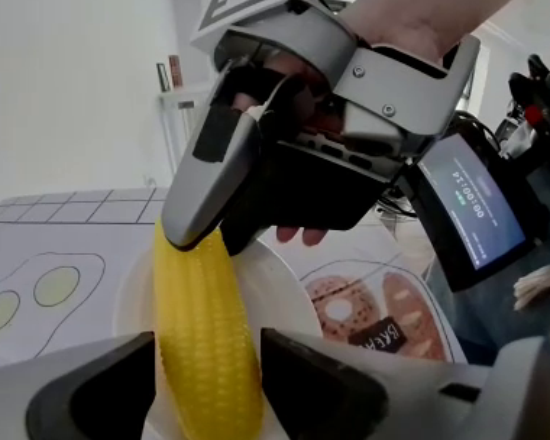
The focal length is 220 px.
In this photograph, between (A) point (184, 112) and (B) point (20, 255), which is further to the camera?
(A) point (184, 112)

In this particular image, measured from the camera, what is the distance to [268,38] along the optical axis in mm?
81

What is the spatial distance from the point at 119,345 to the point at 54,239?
20.2 centimetres

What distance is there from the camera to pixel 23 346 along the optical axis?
6.9 centimetres

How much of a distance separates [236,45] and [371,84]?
0.065 m

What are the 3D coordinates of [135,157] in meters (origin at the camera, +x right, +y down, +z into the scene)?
(-0.581, -0.286, 0.789)

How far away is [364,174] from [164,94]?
1427 millimetres

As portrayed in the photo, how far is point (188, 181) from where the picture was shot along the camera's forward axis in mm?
91

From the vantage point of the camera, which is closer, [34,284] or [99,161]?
[34,284]

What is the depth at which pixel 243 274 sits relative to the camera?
152mm

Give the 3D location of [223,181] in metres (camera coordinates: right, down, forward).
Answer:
(-0.021, -0.016, 0.089)

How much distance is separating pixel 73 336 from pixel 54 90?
0.596m

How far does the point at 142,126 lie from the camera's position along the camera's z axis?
0.864 m

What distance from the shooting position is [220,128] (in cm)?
9.0

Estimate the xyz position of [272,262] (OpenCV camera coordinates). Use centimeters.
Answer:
(-0.1, 3.0, 15.3)

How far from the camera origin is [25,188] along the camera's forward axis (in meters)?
0.246

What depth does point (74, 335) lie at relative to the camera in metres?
0.092

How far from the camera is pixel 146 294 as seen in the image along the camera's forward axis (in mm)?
122

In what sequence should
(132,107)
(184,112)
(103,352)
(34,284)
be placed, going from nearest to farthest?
1. (103,352)
2. (34,284)
3. (132,107)
4. (184,112)

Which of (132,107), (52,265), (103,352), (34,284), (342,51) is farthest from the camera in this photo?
(132,107)

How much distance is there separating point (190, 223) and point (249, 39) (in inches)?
3.70

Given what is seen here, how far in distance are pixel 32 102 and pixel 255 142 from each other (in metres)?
0.558

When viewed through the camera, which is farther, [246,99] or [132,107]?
[132,107]
